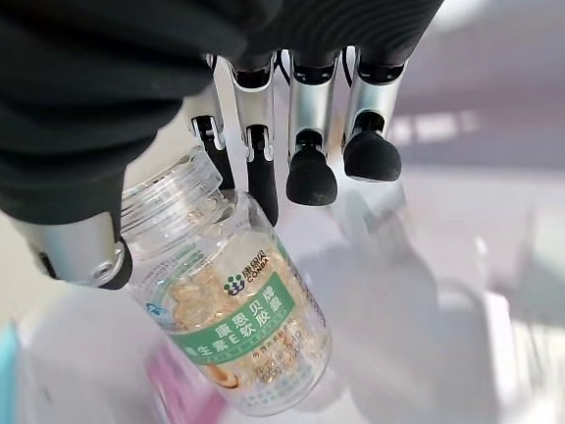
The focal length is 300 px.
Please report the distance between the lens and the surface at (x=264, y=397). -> Close to 8.9 centimetres.
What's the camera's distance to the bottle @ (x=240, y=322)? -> Roughly 8.2 centimetres from the viewpoint.
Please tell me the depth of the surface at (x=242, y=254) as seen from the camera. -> Somewhere near 8.4 centimetres.
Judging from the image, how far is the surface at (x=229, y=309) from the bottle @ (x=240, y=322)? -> Best guess: 0.5 centimetres.
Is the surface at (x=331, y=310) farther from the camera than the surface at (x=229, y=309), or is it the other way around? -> The surface at (x=331, y=310), I'd say.
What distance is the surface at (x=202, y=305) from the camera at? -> That's 8.0 centimetres.
